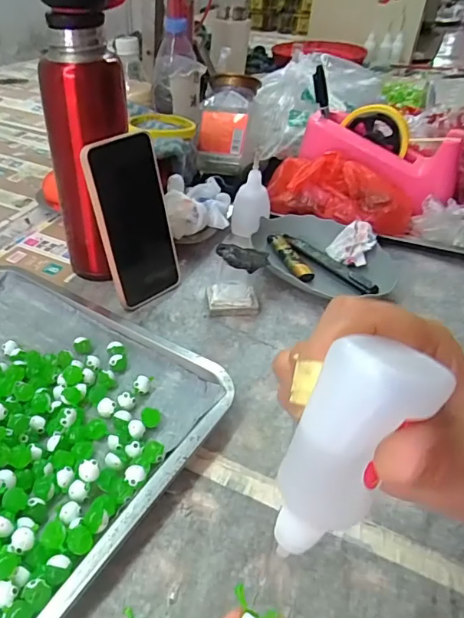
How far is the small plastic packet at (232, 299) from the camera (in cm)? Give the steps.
Endpoints: (206, 298), (257, 298)
Physical size: about 5.3 cm
Size in the image = 257 - 206 = 51 px
Focal length: about 480 px
Distance from the camera = focal length * physical size / size in the image = 480 * 5.3 / 51 = 49.9 cm
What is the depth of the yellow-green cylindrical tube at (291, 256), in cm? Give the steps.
Endpoints: (270, 235), (309, 282)
Physical size: about 7.0 cm
Size in the image = sqrt((309 - 270)^2 + (282 - 235)^2) = 61 px
Distance from the camera = focal length * physical size / size in the image = 480 * 7.0 / 61 = 55.1 cm
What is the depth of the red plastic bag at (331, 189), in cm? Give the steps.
Endpoints: (269, 181), (412, 210)
Physical size: about 17.7 cm
Size in the image = sqrt((412 - 269)^2 + (210 - 181)^2) = 146 px
Distance from the camera = focal length * physical size / size in the image = 480 * 17.7 / 146 = 58.2 cm
